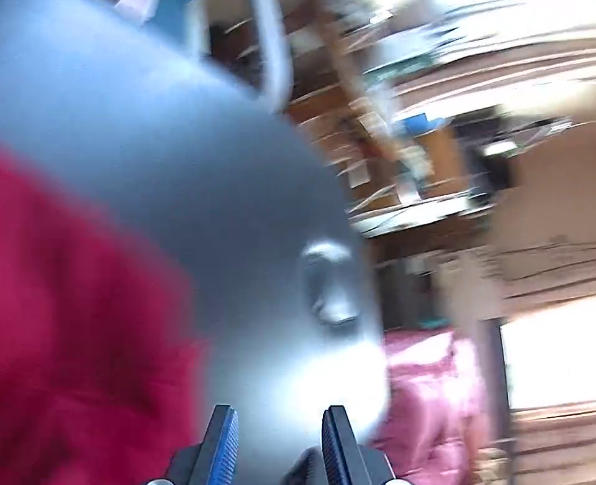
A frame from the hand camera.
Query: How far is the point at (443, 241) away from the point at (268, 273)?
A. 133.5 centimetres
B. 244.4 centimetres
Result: B. 244.4 centimetres
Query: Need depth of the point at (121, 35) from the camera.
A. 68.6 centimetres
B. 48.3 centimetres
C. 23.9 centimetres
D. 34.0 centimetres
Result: D. 34.0 centimetres
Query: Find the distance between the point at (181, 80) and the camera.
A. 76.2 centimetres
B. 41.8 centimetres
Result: B. 41.8 centimetres
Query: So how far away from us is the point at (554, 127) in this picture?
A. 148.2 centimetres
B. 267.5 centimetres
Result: A. 148.2 centimetres
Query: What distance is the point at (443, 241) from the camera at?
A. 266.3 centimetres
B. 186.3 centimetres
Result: A. 266.3 centimetres
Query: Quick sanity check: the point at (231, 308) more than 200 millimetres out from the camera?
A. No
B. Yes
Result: B. Yes
